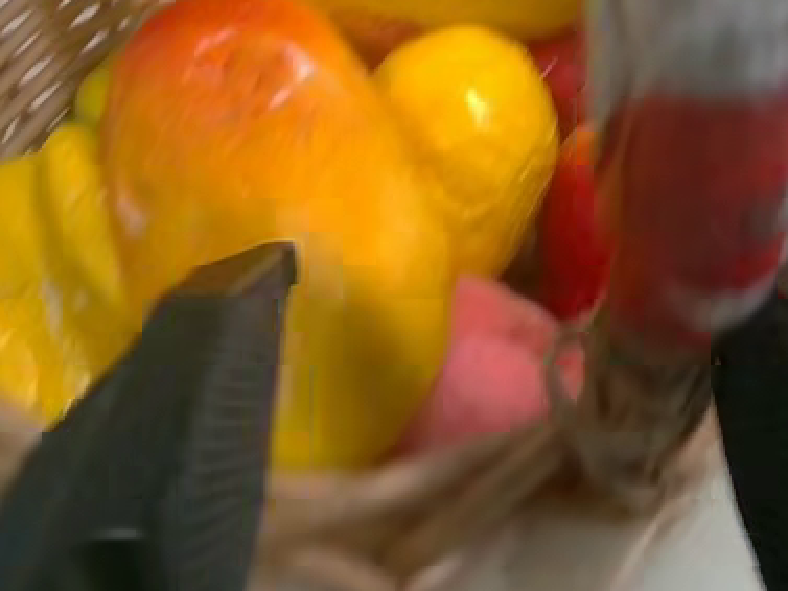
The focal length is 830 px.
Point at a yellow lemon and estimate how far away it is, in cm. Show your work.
Pixel: (475, 117)
Opposite edges: (438, 32), (529, 232)
Apparent size = √((529 - 438)² + (232 - 32)²) = 220 px
Physical size ≈ 5.3 cm
Distance from the camera = focal length · physical size / apparent size = 830 · 5.3 / 220 = 20.0 cm
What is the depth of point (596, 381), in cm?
9.2
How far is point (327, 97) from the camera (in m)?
0.162
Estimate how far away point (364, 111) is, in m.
0.166
